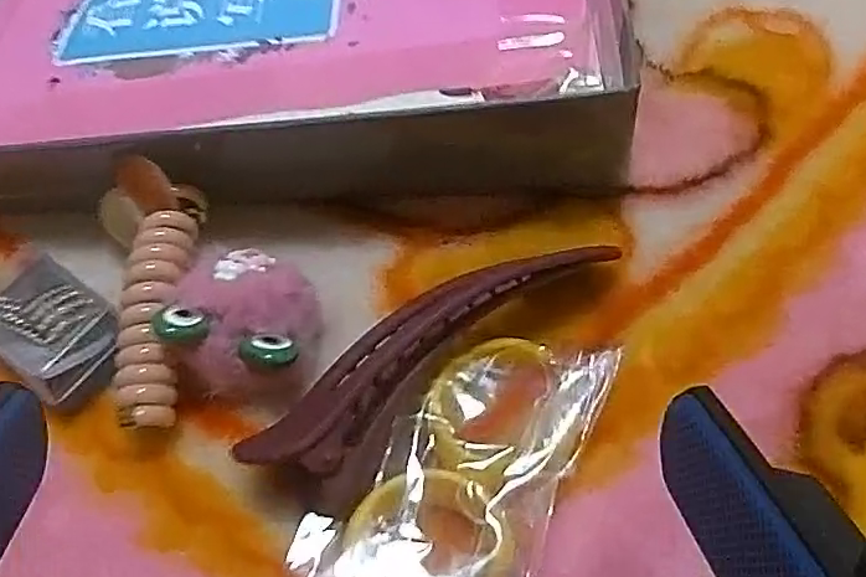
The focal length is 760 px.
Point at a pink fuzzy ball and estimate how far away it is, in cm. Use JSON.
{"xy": [252, 295], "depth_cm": 18.6}
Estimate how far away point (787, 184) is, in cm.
20.2
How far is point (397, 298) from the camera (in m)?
0.207
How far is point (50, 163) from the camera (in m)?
0.224
